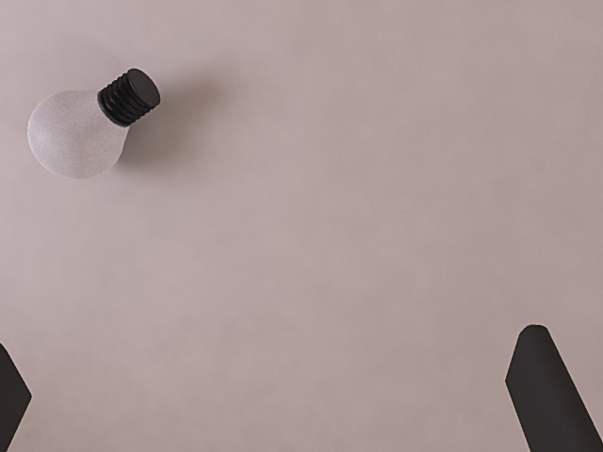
Compute the depth of the bulb at x=89, y=125 in camera coordinates. (Unit: inches) Number only.
Answer:
8.1
Depth of the surface at x=257, y=402 from the viewer? (Unit: inches) Number only.
Answer:
10.5
Work out how far the surface at x=168, y=84 is from the camera's viewpoint. (Unit: inches) Number only.
Answer:
8.8
